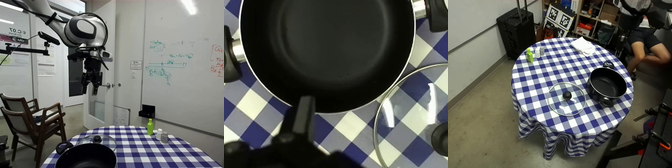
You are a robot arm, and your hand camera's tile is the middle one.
Looking through the camera, the black pot at (x=330, y=21) is about 51.3 cm away.
The distance between the camera and the point at (x=299, y=91) comes out to 49.8 cm.
By my estimate, the point at (x=397, y=2) is 44.1 cm from the camera.
The point at (x=275, y=117) lies at roughly 55.1 cm from the camera.
The camera is separated from the point at (x=262, y=99) by 54.7 cm.
The distance from the camera to the point at (x=379, y=30) is 50.2 cm.
Along the camera's viewing axis, the point at (x=348, y=26) is 51.2 cm out.
By my estimate, the point at (x=375, y=80) is 48.4 cm from the camera.
